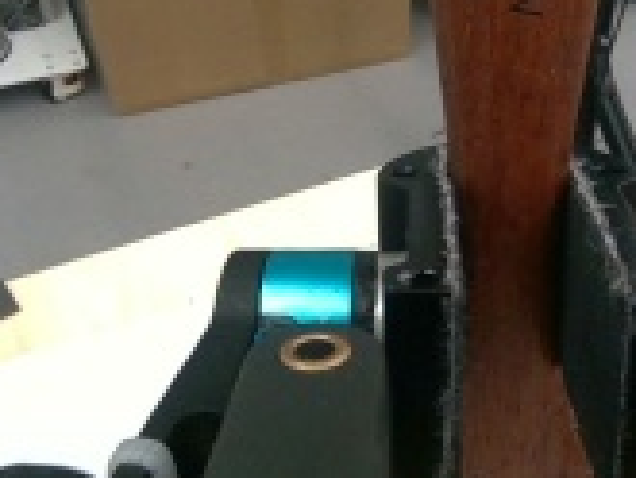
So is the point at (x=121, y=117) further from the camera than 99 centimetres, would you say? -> yep
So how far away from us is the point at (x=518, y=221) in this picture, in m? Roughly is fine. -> 0.09 metres
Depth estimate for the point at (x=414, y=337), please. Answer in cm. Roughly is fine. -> 8 centimetres
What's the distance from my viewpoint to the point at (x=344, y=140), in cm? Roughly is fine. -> 184 centimetres
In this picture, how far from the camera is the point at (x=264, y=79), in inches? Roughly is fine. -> 80 inches
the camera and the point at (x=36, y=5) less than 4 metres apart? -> yep
